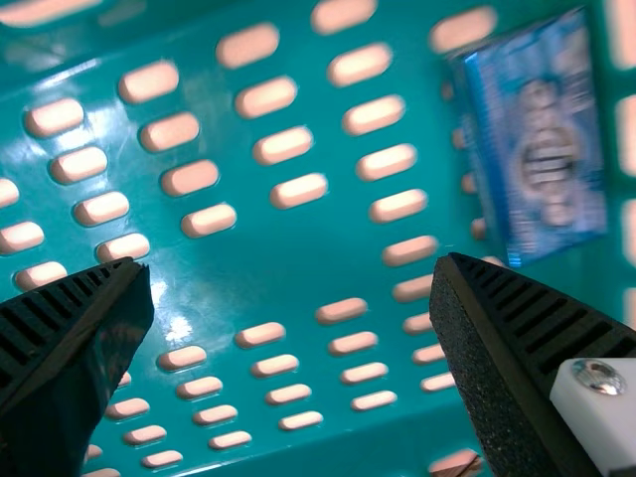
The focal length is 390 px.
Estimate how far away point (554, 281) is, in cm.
16.9
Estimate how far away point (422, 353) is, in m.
0.181
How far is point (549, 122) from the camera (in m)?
0.126
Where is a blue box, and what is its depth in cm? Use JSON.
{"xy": [524, 88], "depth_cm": 12.3}
